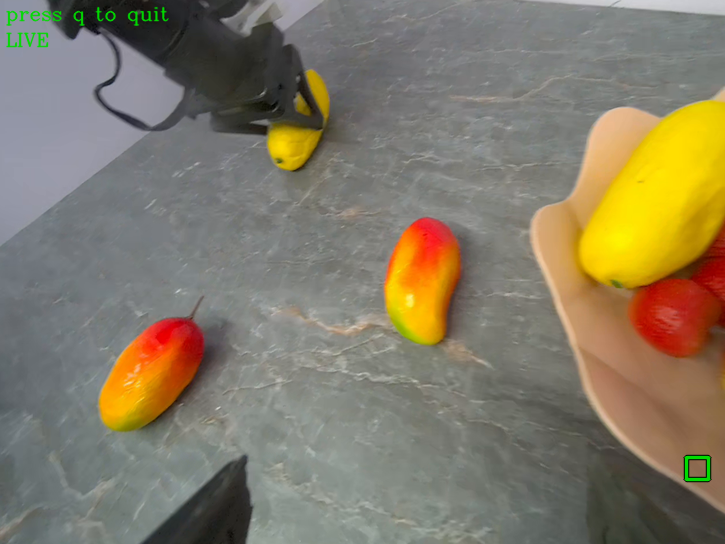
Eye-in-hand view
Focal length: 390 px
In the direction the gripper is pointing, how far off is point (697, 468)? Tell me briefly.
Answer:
Point (697, 468): 3.6 cm.
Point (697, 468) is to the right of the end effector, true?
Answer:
Yes.
